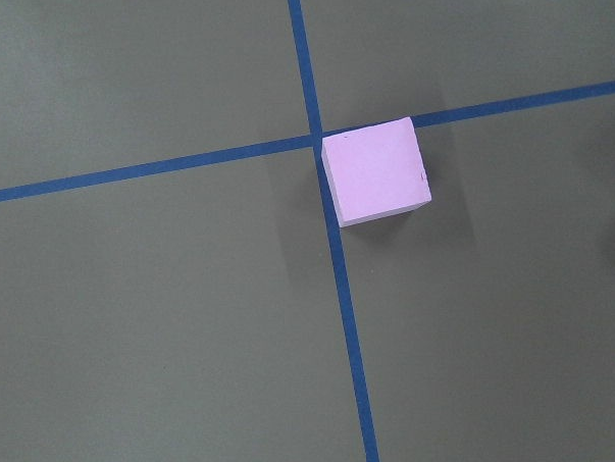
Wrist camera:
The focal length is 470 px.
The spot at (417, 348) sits 38 centimetres from the camera.
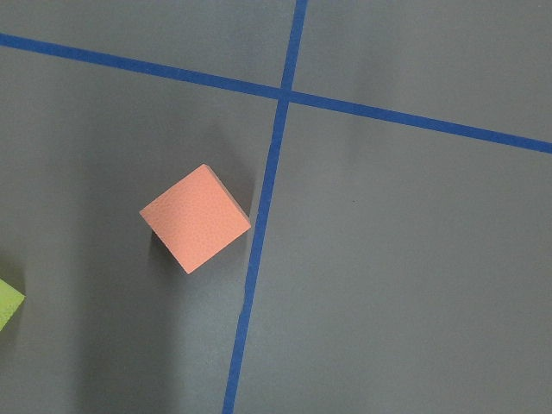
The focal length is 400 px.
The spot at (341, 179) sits 37 centimetres from the camera.
